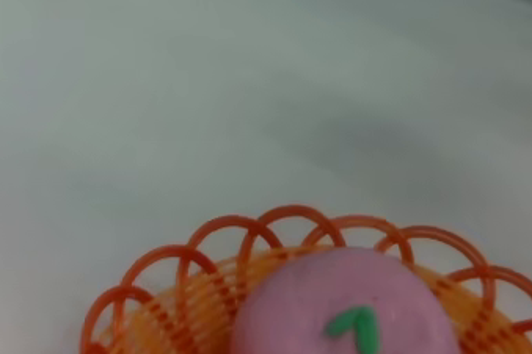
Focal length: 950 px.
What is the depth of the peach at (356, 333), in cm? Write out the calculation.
Real span ≈ 6.3 cm
Endpoints: (233, 333), (455, 333)
Apparent span = 455 − 233 = 222 px
Distance from the camera = focal length × real span ÷ apparent span = 950 × 6.3 ÷ 222 = 27.0 cm
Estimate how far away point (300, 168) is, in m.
0.461
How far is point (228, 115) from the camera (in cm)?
50.2
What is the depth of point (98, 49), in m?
0.548
